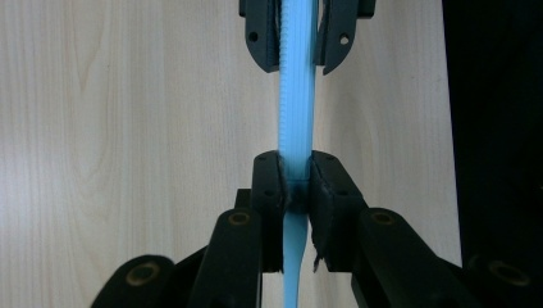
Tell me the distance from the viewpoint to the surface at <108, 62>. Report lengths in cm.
The camera is 20.8 centimeters from the surface at <108, 62>.
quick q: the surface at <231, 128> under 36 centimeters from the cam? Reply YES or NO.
YES
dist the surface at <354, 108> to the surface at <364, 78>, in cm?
Roughly 2.0 centimeters in a straight line.
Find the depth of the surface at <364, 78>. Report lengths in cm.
Around 18.1 centimeters.
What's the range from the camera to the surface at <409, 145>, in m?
About 0.176 meters.
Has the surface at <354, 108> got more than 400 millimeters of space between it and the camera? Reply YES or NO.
NO
